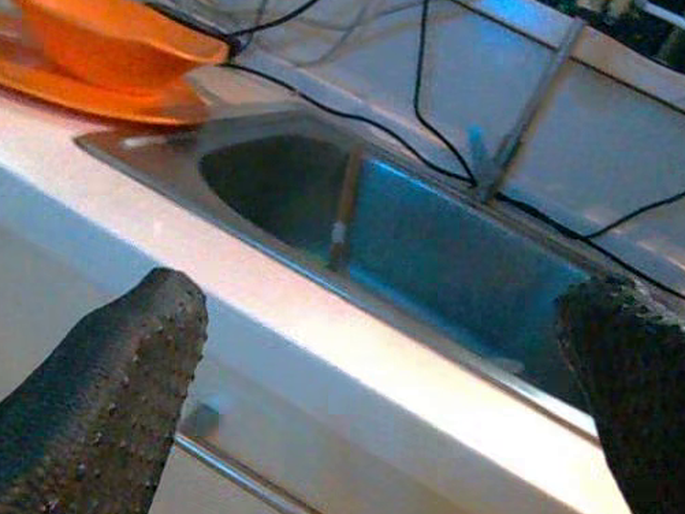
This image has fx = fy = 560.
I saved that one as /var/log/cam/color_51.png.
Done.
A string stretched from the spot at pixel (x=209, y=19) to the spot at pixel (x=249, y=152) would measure 14 in.
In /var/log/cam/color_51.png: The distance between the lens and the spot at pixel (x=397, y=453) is 11 in.
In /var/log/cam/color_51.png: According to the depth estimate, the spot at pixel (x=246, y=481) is 12 in from the camera.
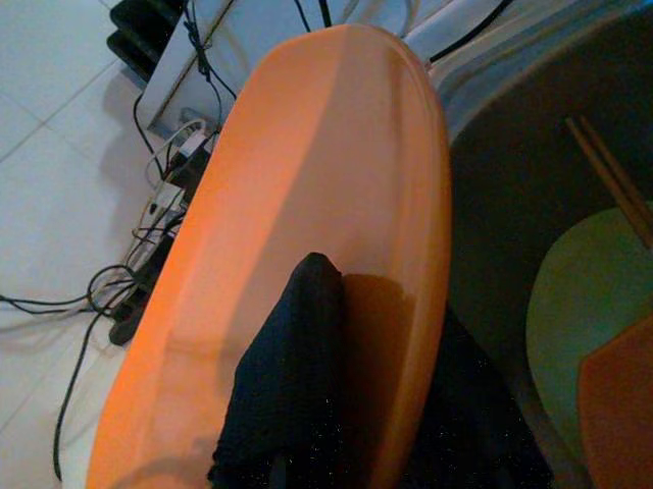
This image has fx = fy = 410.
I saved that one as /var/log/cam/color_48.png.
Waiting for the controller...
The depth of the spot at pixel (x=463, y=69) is 15 in.
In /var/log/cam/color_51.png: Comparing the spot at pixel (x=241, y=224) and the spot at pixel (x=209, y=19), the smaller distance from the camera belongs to the spot at pixel (x=241, y=224).
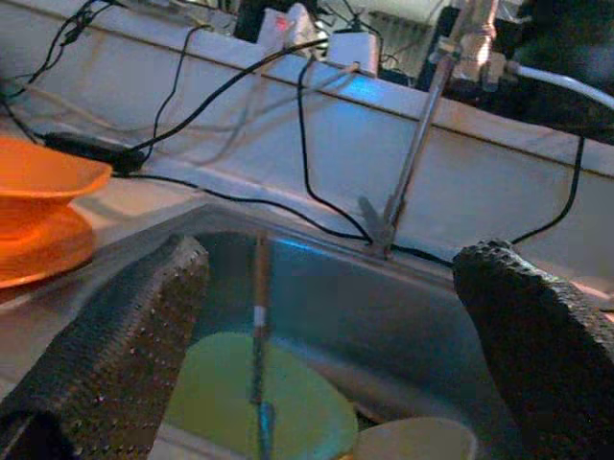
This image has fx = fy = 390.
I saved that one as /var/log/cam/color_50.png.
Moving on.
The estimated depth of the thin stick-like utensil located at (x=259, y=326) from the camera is 20 in.
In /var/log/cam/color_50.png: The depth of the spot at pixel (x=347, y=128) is 23 in.
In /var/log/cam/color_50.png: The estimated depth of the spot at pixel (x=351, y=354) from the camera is 22 in.
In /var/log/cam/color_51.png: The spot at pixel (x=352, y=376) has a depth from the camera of 11 in.
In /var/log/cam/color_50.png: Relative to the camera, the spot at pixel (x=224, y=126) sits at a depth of 24 in.
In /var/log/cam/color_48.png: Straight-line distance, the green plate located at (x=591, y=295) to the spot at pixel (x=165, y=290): 12 in.
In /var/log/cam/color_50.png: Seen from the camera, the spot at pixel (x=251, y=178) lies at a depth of 25 in.
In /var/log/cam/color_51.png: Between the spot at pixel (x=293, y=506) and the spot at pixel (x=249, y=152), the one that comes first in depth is the spot at pixel (x=293, y=506).
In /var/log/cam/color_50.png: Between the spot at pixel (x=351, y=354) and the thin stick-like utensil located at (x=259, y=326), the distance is 6 in.
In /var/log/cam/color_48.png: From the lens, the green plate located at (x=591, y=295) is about 12 in away.
